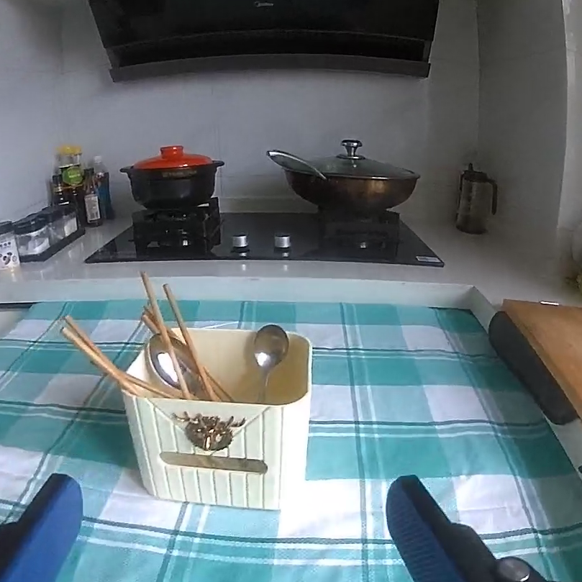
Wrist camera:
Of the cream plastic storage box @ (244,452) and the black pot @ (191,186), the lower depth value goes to the cream plastic storage box.
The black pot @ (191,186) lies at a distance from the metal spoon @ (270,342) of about 66.6 centimeters.
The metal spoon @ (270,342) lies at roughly 44.5 centimeters from the camera.
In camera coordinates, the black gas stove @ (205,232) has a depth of 100.9 centimeters.
